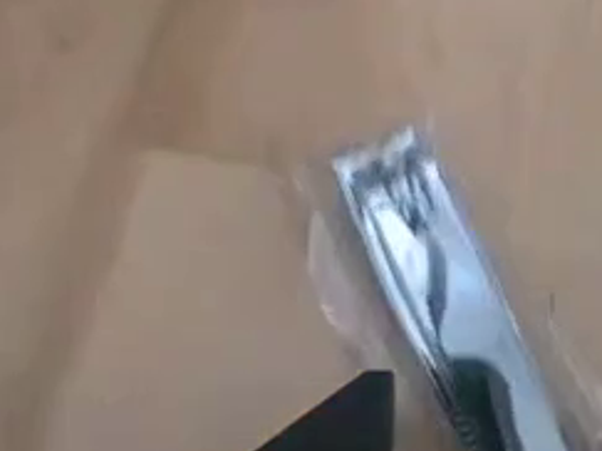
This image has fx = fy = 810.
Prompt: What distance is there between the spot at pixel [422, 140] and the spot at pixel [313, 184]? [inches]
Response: Looks like 0.8 in.

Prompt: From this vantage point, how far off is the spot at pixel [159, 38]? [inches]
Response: About 5.8 in.

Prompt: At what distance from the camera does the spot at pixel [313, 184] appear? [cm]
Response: Looks like 13.3 cm.

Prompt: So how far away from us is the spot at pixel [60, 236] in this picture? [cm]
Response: It's roughly 13.7 cm from the lens.

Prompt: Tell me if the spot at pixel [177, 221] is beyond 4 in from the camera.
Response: yes

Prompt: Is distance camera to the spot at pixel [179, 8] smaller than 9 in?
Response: yes

